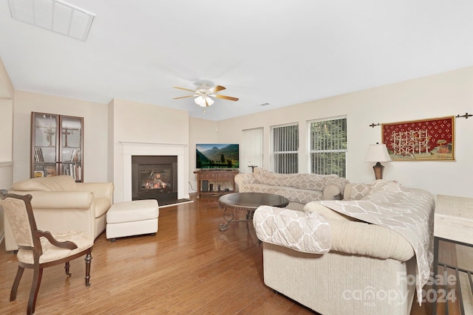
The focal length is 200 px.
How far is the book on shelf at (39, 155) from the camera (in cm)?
412.9
